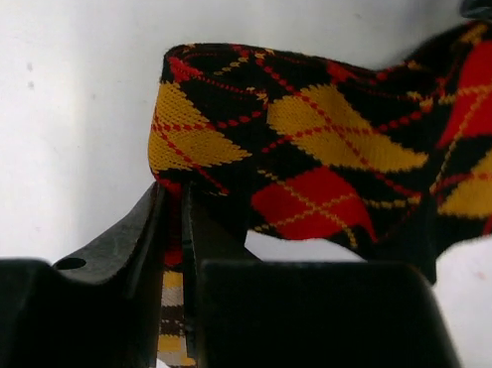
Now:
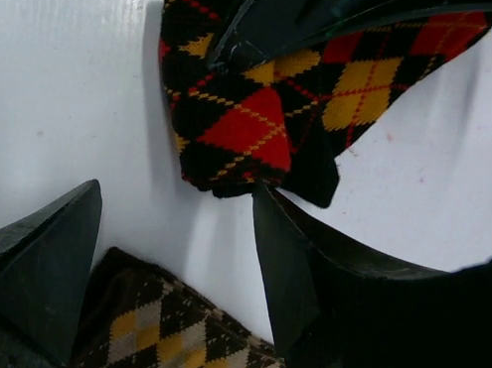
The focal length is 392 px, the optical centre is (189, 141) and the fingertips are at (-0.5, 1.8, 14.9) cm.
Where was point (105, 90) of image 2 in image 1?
[153, 54]
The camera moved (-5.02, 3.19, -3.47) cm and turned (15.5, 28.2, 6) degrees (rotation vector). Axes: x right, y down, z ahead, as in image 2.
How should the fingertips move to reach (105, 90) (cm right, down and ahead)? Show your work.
In image 1: (153, 54)
Lens distortion: small
Without the rotation = (153, 54) rotated by (-15.5, -28.2, -6) degrees = (-72, 174)
Parallax in x = -72 - 105 = -177 px
Pixels from centre = -72 - 189 = -261 px
Depth = (focal length * move right - pixels from centre * move ahead) / parallax = (392 * (-5.02) - (-261) * (-3.47)) / (-177) = (-1967.84 - 905.67) / (-177) = -2873.51 / (-177) = 16.2 cm
Right of the camera = (x - centre x) * depth / focal length = (105 - 189) * 16.2 / 392 = -3.5 cm
Down from the camera = (y - centre y) * depth / focal length = (90 - 141) * 16.2 / 392 = -2.1 cm
Offset = (right, down, depth) - fingertips = (-3.5, -2.1, 16.2) - (-0.5, 1.8, 14.9) = (-3.0, -3.9, 1.3) cm
If I closed now, would that point be between the fingertips? no
